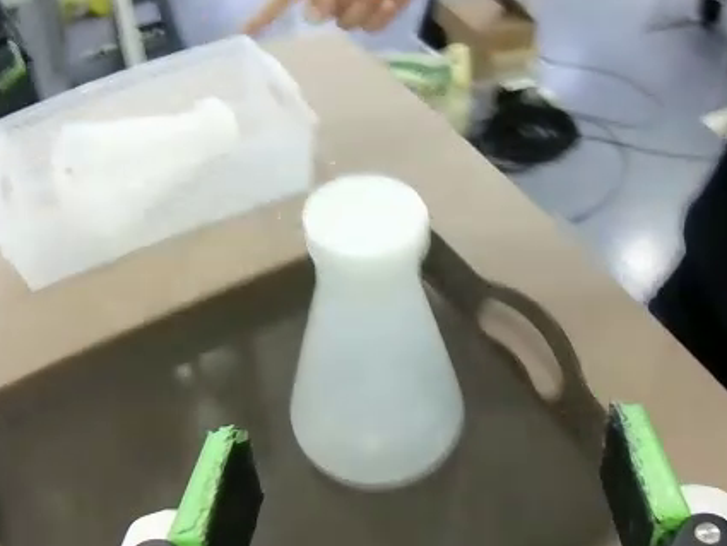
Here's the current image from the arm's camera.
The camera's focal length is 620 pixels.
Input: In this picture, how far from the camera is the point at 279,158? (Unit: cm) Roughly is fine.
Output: That's 51 cm.
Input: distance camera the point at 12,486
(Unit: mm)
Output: Estimated at 359 mm.
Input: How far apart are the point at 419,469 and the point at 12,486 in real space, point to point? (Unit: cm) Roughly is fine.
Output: Straight line: 28 cm.
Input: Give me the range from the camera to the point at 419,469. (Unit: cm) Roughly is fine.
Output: The point at 419,469 sits about 35 cm away.
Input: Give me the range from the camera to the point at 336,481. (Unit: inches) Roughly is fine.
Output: Somewhere near 14 in.
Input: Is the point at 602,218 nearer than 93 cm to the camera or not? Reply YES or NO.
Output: NO
